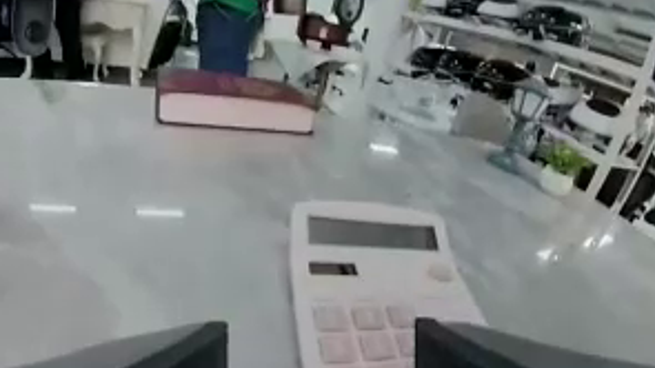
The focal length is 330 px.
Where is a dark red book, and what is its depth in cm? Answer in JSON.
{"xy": [238, 103], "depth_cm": 42.5}
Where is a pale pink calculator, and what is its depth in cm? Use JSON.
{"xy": [376, 320], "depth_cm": 17.0}
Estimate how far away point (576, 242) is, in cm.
36.7
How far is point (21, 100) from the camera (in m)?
0.347
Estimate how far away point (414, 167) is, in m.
0.481
